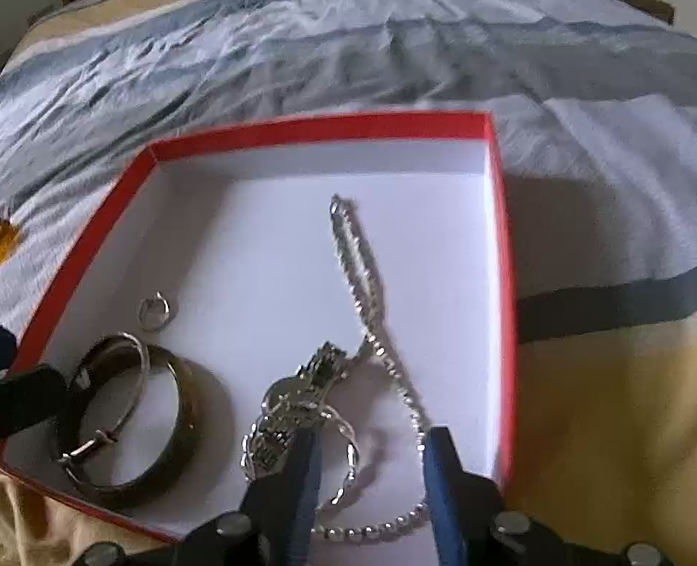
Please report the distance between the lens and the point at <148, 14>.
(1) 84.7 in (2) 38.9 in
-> (2) 38.9 in
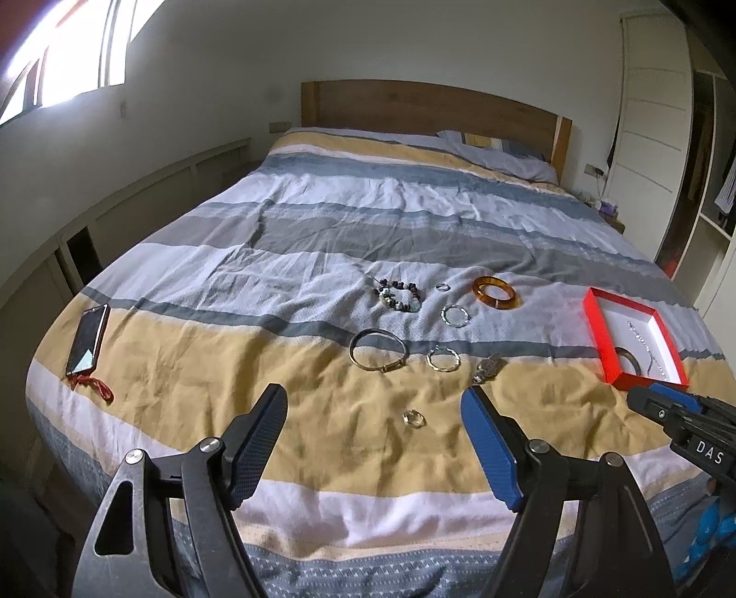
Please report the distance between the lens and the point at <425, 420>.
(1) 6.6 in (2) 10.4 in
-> (2) 10.4 in
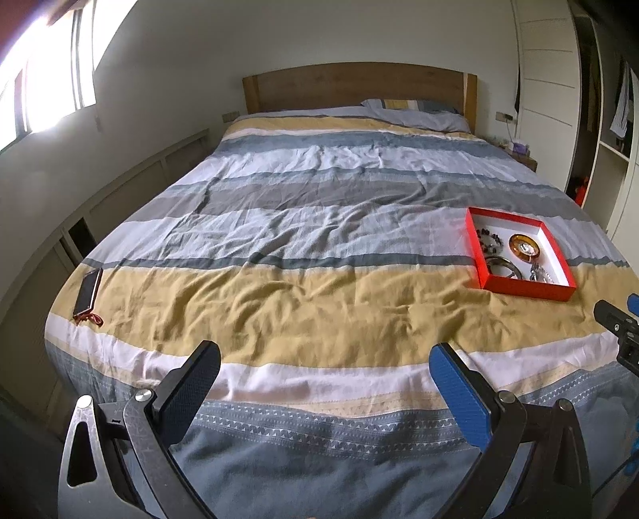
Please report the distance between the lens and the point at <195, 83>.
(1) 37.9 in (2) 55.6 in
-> (2) 55.6 in
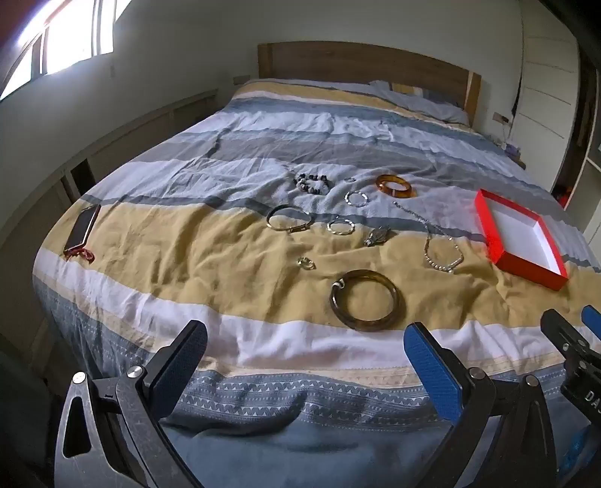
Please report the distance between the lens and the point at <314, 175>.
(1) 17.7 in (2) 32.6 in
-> (1) 17.7 in
